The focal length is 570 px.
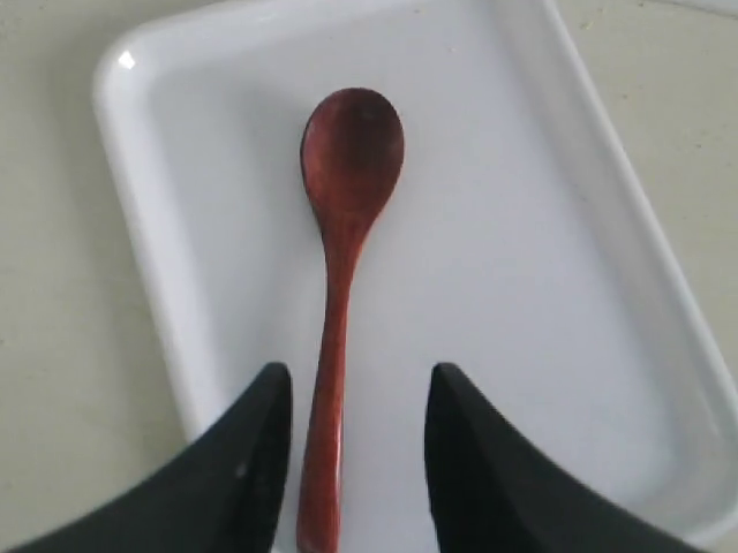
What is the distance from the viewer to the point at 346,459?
0.270ft

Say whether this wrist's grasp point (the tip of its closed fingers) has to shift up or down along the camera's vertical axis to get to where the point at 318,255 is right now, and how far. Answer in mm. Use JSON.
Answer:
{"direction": "up", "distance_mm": 31}

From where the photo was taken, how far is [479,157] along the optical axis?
0.240 metres

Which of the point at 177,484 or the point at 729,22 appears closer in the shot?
the point at 177,484

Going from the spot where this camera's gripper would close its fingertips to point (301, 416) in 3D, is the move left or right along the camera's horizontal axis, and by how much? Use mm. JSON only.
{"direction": "left", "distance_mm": 24}

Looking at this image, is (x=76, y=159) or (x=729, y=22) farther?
(x=729, y=22)

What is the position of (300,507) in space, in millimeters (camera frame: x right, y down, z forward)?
(-8, 31, 69)

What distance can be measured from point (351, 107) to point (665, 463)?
0.597ft

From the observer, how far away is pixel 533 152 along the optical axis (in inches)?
9.52

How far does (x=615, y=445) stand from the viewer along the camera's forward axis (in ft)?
0.718

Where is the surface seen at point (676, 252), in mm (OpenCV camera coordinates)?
(128, 0, 236)

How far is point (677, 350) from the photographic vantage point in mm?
223

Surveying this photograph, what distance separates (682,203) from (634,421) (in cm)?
9.3

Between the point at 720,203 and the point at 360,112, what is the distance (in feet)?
0.515

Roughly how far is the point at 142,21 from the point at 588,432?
25.1cm

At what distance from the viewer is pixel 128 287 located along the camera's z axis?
22.5 centimetres

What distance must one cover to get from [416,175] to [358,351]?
0.252 ft

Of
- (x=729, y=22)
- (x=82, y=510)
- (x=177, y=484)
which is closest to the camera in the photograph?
(x=177, y=484)

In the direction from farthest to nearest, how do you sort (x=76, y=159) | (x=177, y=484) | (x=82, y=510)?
(x=76, y=159)
(x=82, y=510)
(x=177, y=484)

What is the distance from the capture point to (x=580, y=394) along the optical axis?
222 mm

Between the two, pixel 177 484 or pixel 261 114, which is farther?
pixel 261 114

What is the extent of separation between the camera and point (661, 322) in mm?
226

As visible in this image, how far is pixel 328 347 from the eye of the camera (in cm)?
21.5

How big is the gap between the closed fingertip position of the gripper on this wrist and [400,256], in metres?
0.115

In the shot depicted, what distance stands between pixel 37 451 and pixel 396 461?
0.186 metres

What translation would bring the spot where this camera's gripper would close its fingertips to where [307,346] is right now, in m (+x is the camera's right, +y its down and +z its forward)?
(-0.023, 0.005, 0.101)

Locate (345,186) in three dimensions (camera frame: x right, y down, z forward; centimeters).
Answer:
(-0.8, -2.6, 22.3)
